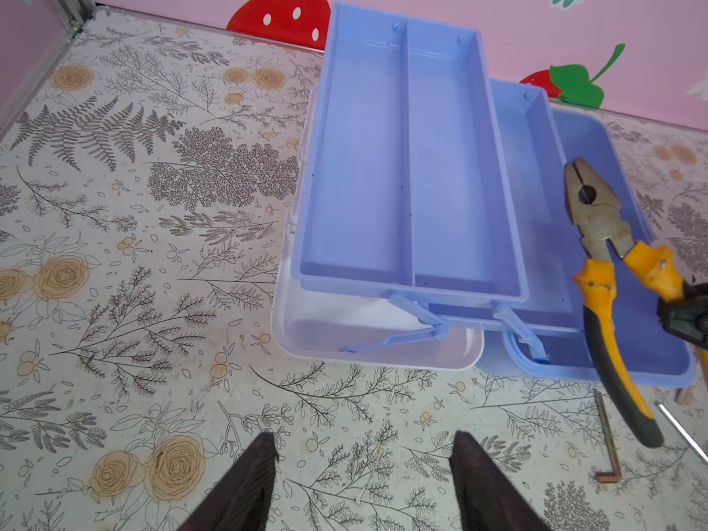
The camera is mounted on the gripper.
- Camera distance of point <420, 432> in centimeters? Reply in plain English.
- Maybe 24.0 cm.
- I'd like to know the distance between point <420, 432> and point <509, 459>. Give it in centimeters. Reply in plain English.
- It's about 7.9 cm.
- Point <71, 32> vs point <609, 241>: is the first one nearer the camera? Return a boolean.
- False
